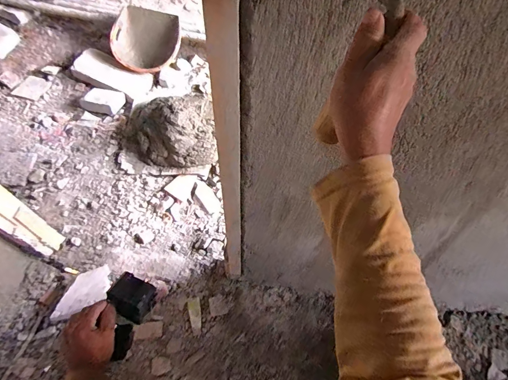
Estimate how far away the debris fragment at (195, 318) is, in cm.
134.7
